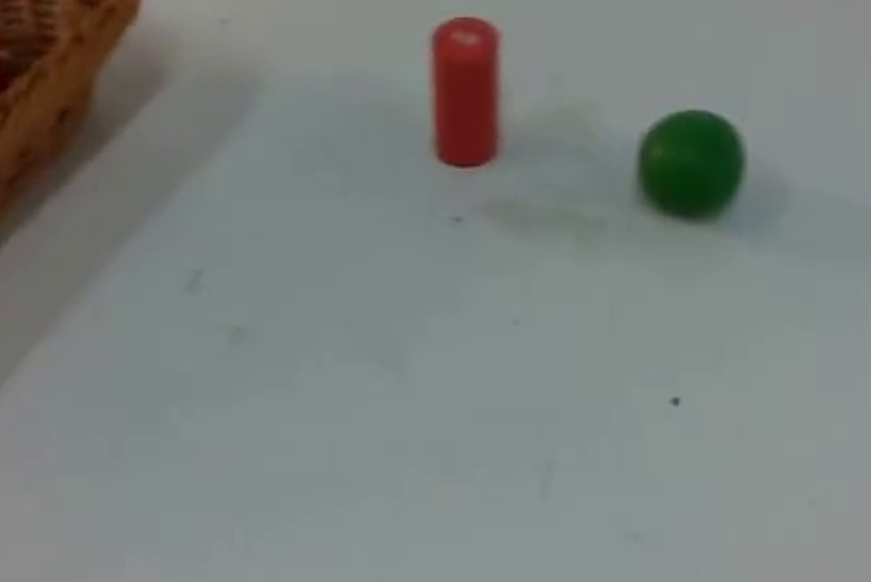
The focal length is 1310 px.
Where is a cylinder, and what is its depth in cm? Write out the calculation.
Position in the image: (463, 44)
Edges: (465, 18), (465, 167)
Apparent span = 167 - 18 = 149 px
True span ≈ 6.5 cm
Distance from the camera = focal length * true span / apparent span = 1310 * 6.5 / 149 = 57.1 cm
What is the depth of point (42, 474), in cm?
47.8
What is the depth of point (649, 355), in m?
0.510
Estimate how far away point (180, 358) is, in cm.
51.3
